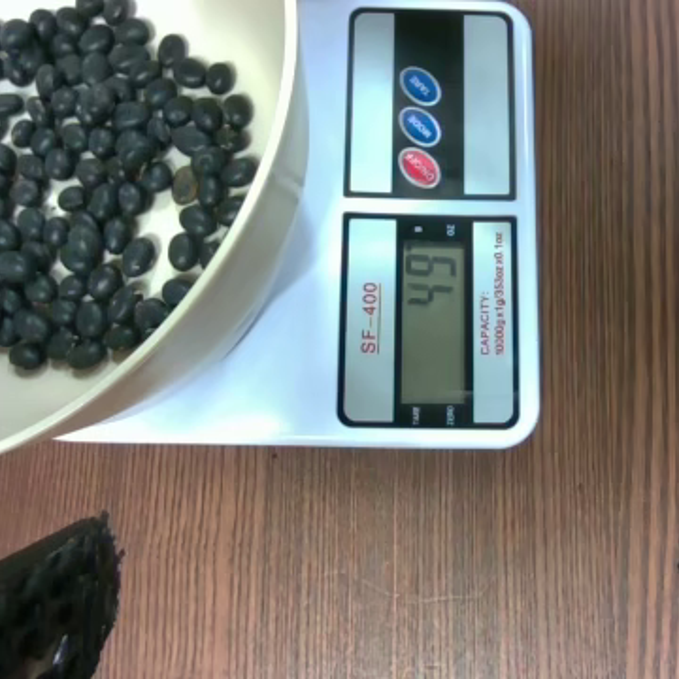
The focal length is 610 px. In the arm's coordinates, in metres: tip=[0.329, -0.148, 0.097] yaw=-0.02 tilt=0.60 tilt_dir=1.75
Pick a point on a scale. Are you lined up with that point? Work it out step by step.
Scale: pixel (383, 359)
Going straight down, the gripper lands at: (457, 488)
Offset right in the picture: about -0.022 m
Offset up in the picture: about 0.041 m
Picture right, in the arm's axes = (cos(yaw), sin(yaw)) = (cos(-0.02), sin(-0.02)) = (1.000, -0.020)
Picture up, in the arm's axes = (-sin(yaw), cos(yaw)) = (0.020, 1.000)
Move = offset right * picture right + offset up * picture up = -0.022 * (1.000, -0.020) + 0.041 * (0.020, 1.000) = (-0.021, 0.041) m
Target = tip + move = (0.329, -0.148) + (-0.021, 0.041) = (0.308, -0.107) m
Distance to move = sqrt((-0.021)^2 + 0.041^2) = 0.046 m
Lined up (within 0.02 m)? 0.046 >= 0.02, so no
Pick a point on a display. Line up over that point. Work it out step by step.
Display: pixel (434, 261)
Going straight down, the gripper lands at: (457, 488)
Offset right in the picture: about -0.006 m
Offset up in the picture: about 0.072 m
Picture right, in the arm's axes = (cos(yaw), sin(yaw)) = (cos(-0.02), sin(-0.02)) = (1.000, -0.020)
Picture up, in the arm's axes = (-sin(yaw), cos(yaw)) = (0.020, 1.000)
Move = offset right * picture right + offset up * picture up = -0.006 * (1.000, -0.020) + 0.072 * (0.020, 1.000) = (-0.005, 0.072) m
Target = tip + move = (0.329, -0.148) + (-0.005, 0.072) = (0.324, -0.076) m
Distance to move = sqrt((-0.005)^2 + 0.072^2) = 0.072 m
Already lined up (within 0.02 m)? 0.072 >= 0.02, so no
